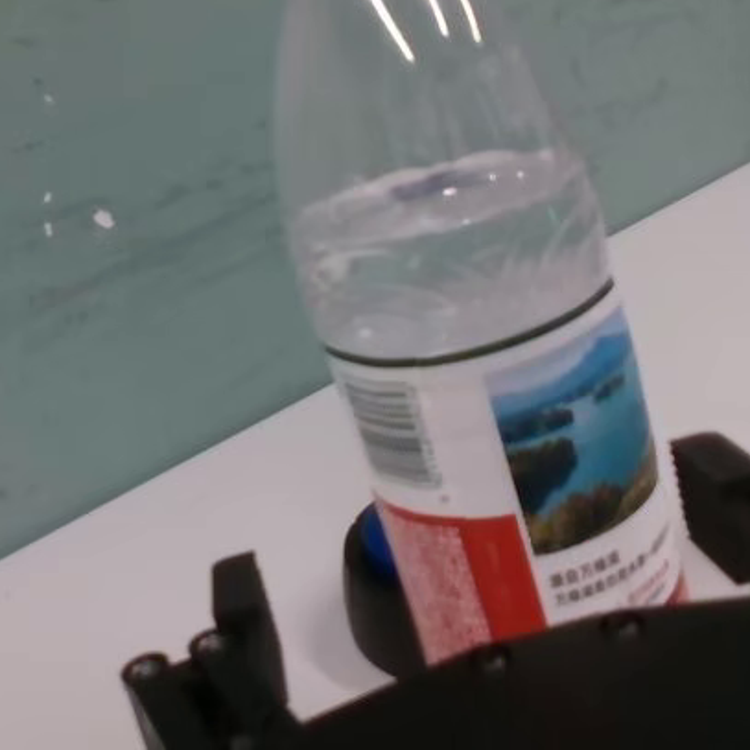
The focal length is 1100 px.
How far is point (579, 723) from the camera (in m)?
0.127
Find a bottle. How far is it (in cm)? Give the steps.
Location: (441, 207)
Opposite edges: (299, 277), (595, 198)
Apparent span = sqrt((595 - 299)**2 + (277 - 198)**2) = 306 px
Actual span ~ 6.1 cm
Distance = focal length * actual span / apparent span = 1100 * 6.1 / 306 = 21.9 cm
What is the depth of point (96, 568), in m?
0.461
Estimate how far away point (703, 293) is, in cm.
53.9
